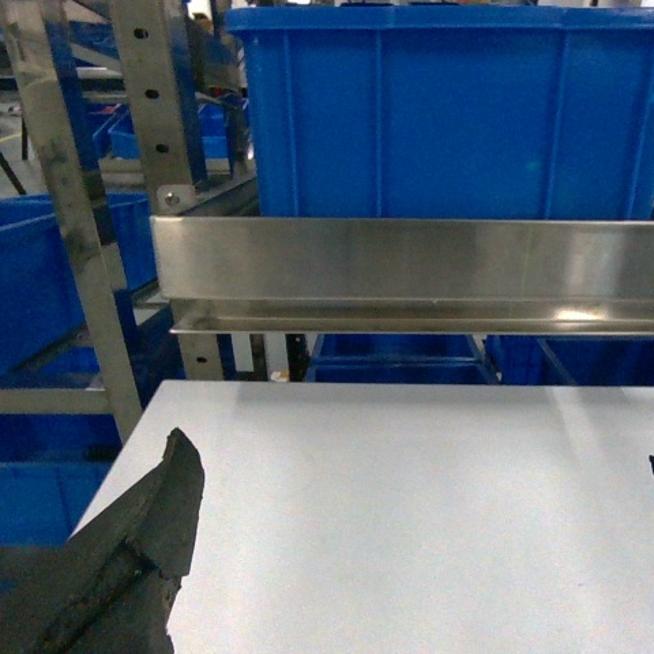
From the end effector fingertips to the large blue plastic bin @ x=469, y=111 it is 377 mm.
